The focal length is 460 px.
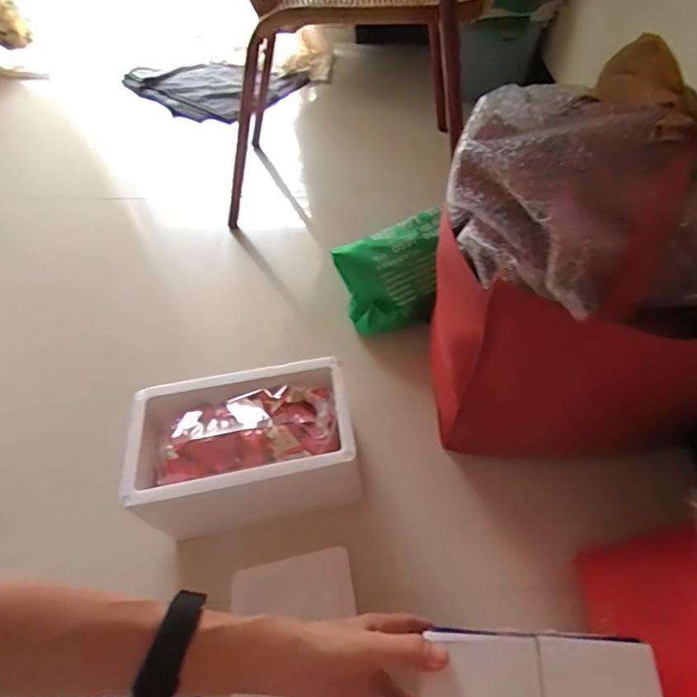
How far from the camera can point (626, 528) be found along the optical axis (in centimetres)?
56.5

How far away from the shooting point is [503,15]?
3.278 feet

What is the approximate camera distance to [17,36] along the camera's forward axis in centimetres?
129.1

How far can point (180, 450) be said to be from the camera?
0.558 m

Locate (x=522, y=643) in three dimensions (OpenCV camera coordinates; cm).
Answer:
(13.6, 22.6, 36.0)

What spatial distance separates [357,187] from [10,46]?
1.051 meters

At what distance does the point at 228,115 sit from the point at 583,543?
121.4cm

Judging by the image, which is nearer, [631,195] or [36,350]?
[631,195]

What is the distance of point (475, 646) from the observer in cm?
36.4

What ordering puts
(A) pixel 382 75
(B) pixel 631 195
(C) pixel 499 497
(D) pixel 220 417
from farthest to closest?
1. (A) pixel 382 75
2. (C) pixel 499 497
3. (D) pixel 220 417
4. (B) pixel 631 195

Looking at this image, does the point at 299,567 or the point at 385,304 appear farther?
the point at 385,304

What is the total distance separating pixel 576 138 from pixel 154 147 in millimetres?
1381

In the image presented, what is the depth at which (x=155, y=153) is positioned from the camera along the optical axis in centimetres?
145.4

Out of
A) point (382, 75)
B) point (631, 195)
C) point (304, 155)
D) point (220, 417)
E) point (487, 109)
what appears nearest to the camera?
point (631, 195)

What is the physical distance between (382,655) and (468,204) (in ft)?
1.225

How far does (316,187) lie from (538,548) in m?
1.515

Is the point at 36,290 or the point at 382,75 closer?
the point at 36,290

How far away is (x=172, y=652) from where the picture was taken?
384 mm

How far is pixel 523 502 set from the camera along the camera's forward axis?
62.4cm

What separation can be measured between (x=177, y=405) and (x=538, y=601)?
49.8 centimetres

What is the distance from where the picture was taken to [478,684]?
0.352 m

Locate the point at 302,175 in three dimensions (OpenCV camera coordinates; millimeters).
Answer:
(-167, -670, 1767)

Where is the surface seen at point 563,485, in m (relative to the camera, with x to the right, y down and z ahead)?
(0.297, 0.186, 0.618)
